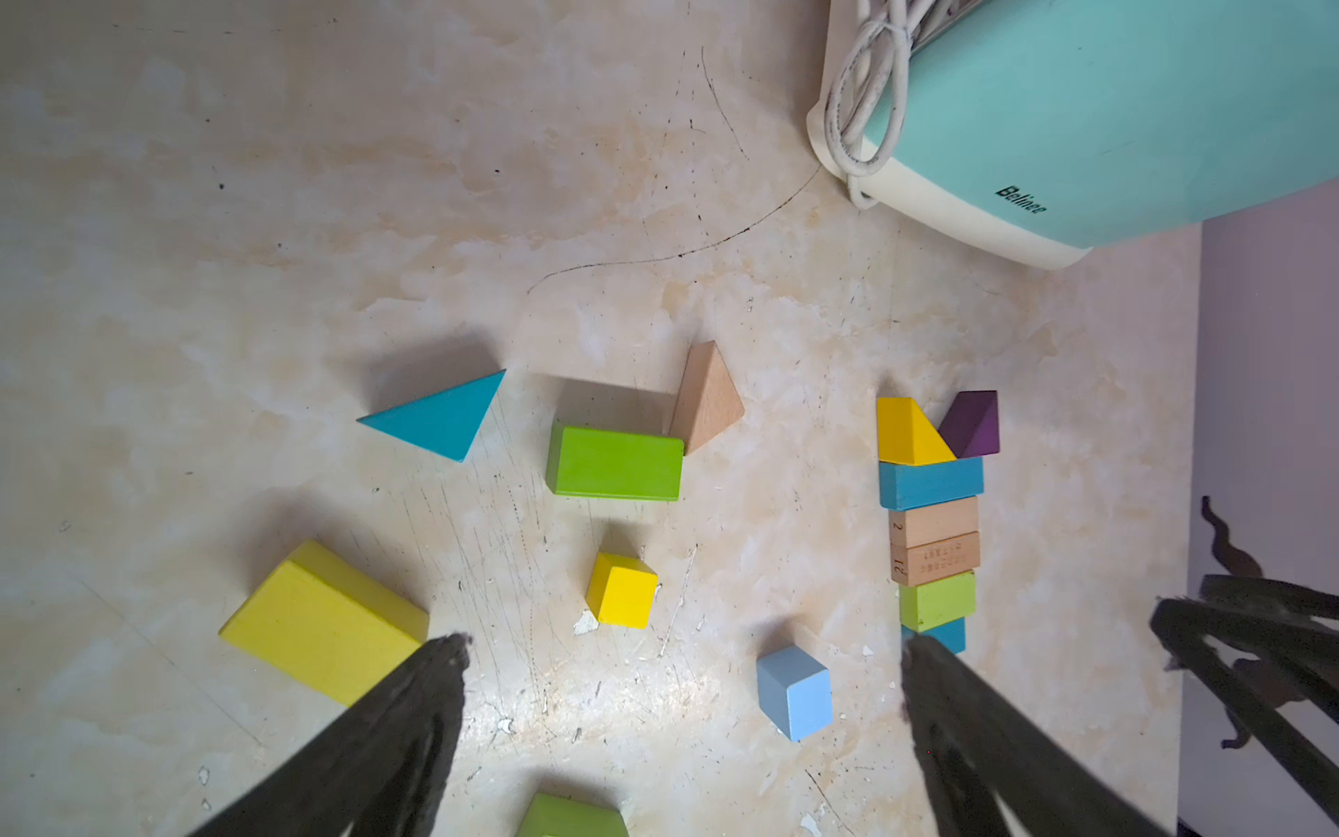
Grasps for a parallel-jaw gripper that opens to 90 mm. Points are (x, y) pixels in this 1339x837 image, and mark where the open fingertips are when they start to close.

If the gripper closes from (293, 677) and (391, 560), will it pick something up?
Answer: Yes

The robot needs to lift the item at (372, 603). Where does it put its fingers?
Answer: [[247, 702], [418, 532]]

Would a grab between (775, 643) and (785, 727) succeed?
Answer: Yes

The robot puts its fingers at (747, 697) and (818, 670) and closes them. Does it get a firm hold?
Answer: Yes

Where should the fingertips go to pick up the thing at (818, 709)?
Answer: [[728, 672], [833, 651]]

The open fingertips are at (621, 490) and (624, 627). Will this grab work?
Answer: No

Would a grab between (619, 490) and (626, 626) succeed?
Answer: No

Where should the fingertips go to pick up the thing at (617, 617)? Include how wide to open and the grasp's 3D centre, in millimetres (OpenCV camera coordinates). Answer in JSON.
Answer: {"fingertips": [[600, 647], [635, 521]], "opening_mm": 60, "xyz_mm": [-29, 87, 239]}

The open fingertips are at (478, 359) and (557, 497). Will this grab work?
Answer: No

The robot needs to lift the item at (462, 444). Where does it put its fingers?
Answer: [[428, 369], [467, 480]]

